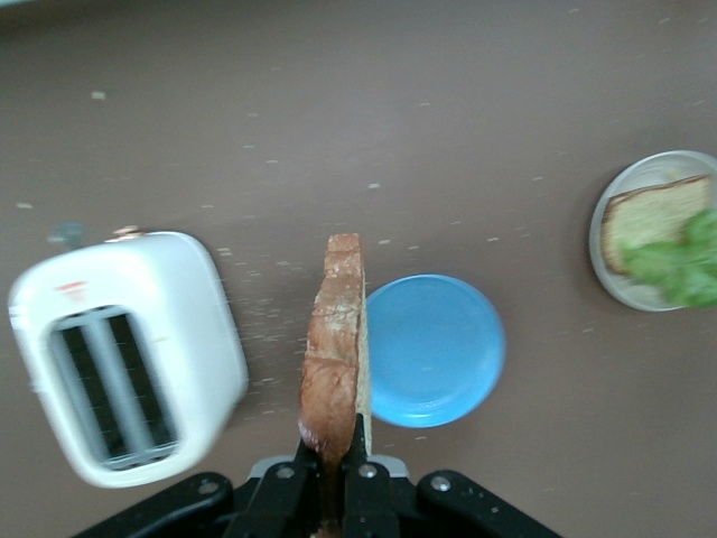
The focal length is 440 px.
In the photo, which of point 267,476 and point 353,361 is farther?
point 353,361

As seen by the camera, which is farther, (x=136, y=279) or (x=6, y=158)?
(x=6, y=158)

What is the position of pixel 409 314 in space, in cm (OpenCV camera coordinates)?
(5.9, 5.1, 54.6)

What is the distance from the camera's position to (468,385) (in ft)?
1.836

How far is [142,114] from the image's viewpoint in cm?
49.4

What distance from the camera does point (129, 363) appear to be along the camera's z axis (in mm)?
384

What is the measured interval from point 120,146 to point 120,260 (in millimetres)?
206

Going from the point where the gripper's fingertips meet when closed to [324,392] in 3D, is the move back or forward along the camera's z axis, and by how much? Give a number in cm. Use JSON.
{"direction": "back", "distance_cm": 3.2}

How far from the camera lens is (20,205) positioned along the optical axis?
500mm

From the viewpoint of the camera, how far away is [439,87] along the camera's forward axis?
511mm

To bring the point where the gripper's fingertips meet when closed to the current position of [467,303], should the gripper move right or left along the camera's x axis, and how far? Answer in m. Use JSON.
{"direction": "right", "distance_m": 0.141}

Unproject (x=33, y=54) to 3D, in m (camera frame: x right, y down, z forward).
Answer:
(-0.364, -0.242, 0.477)

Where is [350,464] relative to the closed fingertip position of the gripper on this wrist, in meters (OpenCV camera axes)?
(0.007, -0.008, -0.042)

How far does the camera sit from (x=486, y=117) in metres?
0.520

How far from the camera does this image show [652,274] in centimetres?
52.7

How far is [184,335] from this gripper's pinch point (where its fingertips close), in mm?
271

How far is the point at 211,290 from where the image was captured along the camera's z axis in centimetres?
49.2

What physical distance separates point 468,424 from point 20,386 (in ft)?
1.879

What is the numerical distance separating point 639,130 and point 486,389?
1.228 feet

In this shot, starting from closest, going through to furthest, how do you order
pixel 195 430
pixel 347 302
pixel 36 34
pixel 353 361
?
pixel 353 361 < pixel 347 302 < pixel 195 430 < pixel 36 34

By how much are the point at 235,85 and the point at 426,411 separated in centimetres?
46.0

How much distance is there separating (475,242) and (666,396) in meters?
0.351

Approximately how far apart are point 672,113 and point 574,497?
1.732 feet

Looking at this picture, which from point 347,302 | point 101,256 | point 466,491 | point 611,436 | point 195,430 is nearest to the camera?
point 466,491

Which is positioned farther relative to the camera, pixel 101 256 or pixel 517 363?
pixel 517 363

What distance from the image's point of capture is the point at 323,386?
5.24 inches

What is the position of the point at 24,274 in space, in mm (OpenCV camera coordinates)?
(-403, 0, 512)
